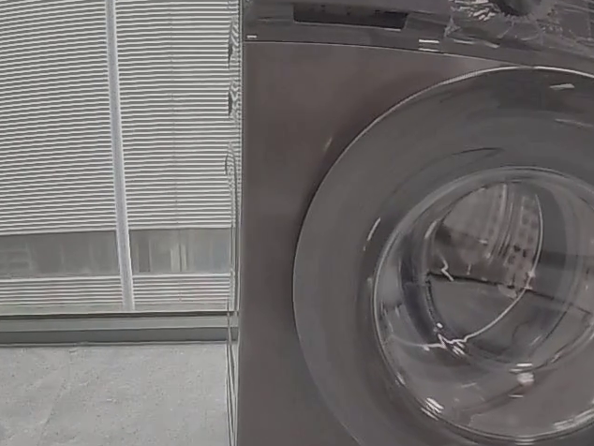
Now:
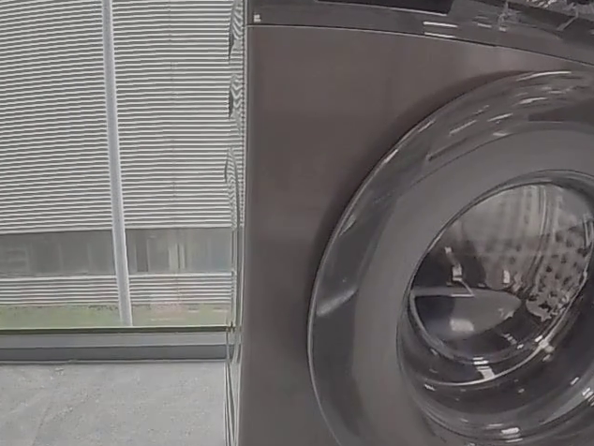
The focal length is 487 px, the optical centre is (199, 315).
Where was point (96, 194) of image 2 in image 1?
[101, 193]
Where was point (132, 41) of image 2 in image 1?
[135, 45]
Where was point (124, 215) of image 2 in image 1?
[127, 215]
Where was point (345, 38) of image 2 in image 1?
[319, 51]
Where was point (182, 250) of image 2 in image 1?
[183, 250]
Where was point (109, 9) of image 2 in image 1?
[111, 13]
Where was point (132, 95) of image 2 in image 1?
[135, 97]
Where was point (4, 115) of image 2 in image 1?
[20, 115]
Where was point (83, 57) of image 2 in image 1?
[94, 62]
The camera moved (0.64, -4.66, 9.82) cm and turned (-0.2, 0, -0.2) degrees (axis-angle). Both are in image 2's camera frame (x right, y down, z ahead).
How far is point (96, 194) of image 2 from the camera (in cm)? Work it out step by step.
In image 1: (101, 193)
Lens distortion: small
Corrected for the turn = (101, 193) rotated by (0.2, 0, 0.2) degrees = (101, 191)
Disparity in x = 101 − 96 = 5 px, too small to triangulate
Depth by eye ≈ 116.3 cm
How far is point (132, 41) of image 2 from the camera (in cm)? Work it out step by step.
In image 1: (135, 45)
Lens distortion: too large to triangulate
Depth by eye ≈ 100.5 cm
